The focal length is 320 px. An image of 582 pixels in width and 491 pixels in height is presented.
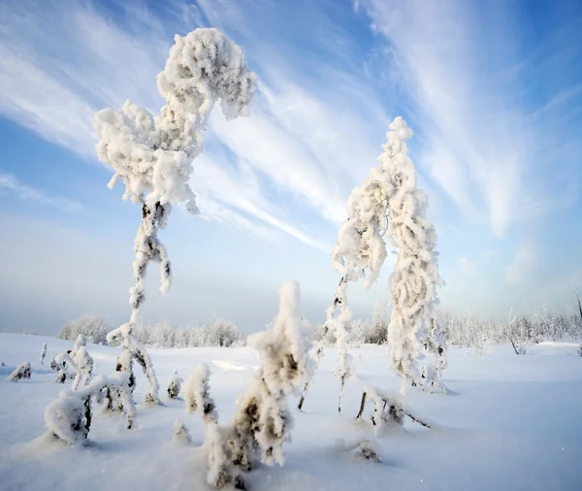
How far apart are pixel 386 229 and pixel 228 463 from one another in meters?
6.45

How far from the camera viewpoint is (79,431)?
3.28 m

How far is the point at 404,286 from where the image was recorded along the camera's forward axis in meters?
7.21

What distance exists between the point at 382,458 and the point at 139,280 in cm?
552

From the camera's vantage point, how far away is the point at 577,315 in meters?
76.0

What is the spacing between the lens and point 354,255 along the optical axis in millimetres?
8203

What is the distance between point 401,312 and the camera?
23.8 feet

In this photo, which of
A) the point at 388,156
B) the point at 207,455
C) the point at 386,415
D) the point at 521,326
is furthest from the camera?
the point at 521,326

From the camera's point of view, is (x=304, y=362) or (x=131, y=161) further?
(x=131, y=161)

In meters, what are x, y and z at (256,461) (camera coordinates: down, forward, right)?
(2.01, 2.96, -0.32)

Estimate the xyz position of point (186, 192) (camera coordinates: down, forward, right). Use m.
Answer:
(-1.15, 6.88, -2.26)

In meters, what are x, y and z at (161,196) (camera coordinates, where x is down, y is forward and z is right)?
(-1.01, 6.56, -2.68)

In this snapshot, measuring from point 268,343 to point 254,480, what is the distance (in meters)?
1.23

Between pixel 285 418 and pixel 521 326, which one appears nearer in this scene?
pixel 285 418

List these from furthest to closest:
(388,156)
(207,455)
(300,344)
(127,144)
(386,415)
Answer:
1. (388,156)
2. (127,144)
3. (386,415)
4. (207,455)
5. (300,344)

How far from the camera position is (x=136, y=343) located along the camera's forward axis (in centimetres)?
623

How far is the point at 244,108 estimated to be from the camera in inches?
304

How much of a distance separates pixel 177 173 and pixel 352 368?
561 centimetres

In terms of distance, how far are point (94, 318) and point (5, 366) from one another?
44.2 m

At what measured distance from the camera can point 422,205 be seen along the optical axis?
7.45 meters

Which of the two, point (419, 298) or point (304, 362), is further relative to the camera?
point (419, 298)

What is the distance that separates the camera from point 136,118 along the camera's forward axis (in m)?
7.01

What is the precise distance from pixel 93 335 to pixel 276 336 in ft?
180
